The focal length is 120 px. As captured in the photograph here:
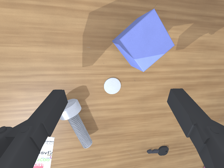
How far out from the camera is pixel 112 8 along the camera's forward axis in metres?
0.14

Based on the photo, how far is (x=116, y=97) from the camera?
184mm

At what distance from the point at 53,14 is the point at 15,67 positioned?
8.0cm

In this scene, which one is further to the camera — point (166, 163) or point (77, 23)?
point (166, 163)

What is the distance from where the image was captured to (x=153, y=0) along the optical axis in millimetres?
151

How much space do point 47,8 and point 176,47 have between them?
0.18m

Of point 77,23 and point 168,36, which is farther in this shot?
point 77,23

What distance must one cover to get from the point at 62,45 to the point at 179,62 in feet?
0.56

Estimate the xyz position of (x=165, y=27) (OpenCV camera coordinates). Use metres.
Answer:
(0.074, -0.079, 0.164)

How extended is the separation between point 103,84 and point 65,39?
76 mm

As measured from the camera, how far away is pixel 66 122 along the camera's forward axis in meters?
0.18

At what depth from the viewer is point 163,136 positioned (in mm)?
227

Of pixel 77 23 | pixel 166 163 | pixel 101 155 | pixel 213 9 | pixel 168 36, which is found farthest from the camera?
pixel 166 163

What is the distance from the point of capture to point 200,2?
0.16 meters

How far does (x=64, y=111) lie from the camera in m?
0.14

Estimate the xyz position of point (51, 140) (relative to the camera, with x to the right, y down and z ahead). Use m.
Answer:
(-0.096, 0.089, 0.186)

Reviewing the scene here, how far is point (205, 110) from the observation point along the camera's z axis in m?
0.23
